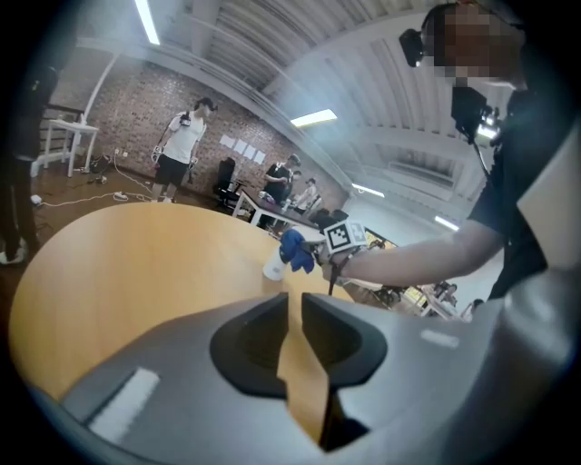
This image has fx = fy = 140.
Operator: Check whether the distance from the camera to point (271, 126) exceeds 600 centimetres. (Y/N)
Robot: N
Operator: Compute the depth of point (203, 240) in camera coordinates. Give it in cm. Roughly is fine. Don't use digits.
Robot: forty-one centimetres
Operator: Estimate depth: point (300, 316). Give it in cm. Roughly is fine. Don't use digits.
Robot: thirty-three centimetres
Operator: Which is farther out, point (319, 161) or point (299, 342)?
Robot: point (319, 161)
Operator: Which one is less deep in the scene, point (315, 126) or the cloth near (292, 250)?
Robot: the cloth near (292, 250)
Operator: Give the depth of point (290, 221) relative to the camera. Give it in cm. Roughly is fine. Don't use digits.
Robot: one hundred seventy centimetres
